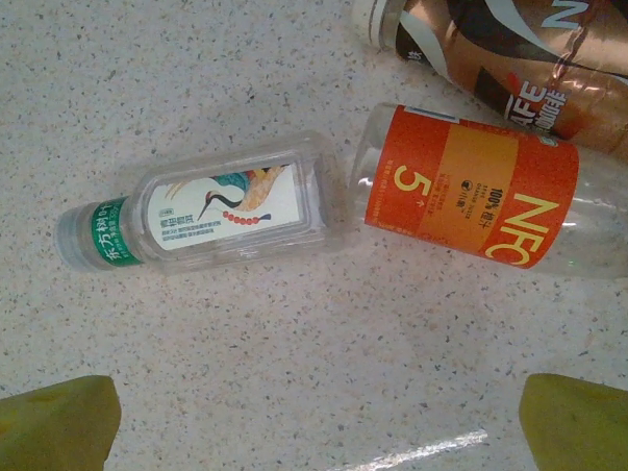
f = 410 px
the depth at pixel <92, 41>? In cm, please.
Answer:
Around 27.5 cm.
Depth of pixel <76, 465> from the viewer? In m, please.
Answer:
Pixel <76, 465> sits about 0.077 m away.
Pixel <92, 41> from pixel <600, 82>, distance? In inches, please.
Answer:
Best guess: 11.6 in.
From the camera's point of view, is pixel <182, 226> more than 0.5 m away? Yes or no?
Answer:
no
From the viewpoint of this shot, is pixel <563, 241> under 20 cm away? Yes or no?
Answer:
yes
